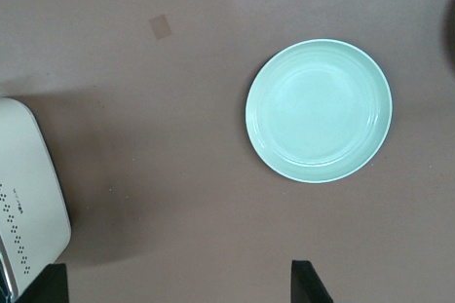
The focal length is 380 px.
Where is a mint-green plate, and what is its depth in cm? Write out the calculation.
Location: (318, 104)
Edge pixels: (252, 144), (385, 78)
Span in the image = √((385 − 252)² + (144 − 78)²) = 148 px
Physical span ≈ 19.9 cm
Distance = focal length × physical span / span in the image = 380 × 19.9 / 148 = 51.1 cm
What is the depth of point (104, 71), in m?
0.54
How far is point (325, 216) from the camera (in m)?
0.57
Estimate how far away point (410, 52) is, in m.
0.52
